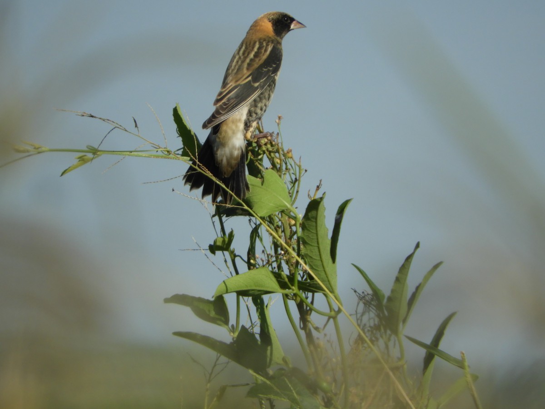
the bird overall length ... 160 millimetres
